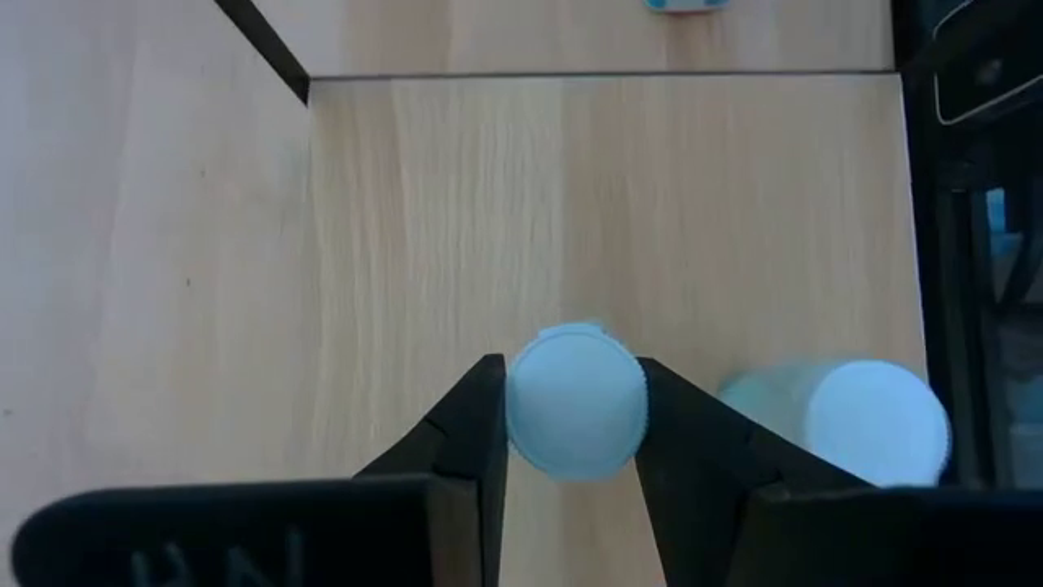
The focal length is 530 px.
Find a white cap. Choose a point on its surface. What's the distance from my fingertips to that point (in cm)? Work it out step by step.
Where the fingertips would meet: pixel (575, 390), depth: about 11.0 cm
White cap: pixel (577, 390), depth: about 9.6 cm
Ahead = object depth - fingertip depth = 9.6 - 11.0 = -1.4 cm
Right of the fingertips: about -0.1 cm
Down from the fingertips: about -0.2 cm
Distance = sqrt(ahead^2 + right^2 + down^2) = sqrt((-1.4)^2 + (-0.1)^2 + (-0.2)^2) = 1.4 cm
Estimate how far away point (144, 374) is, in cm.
21.5
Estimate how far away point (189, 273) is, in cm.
22.1
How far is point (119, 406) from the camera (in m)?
0.214
